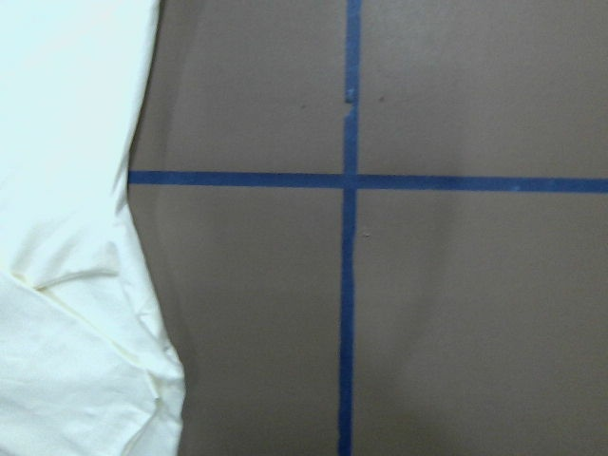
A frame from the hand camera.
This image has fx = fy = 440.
Report the depth value at point (x=219, y=407). -> Roughly 0.316 m.
Report the depth value at point (x=431, y=84). -> Roughly 0.299 m.
Report the depth value at point (x=237, y=366). -> Roughly 0.315 m.
Report the depth value at point (x=347, y=204). -> Roughly 0.306 m.
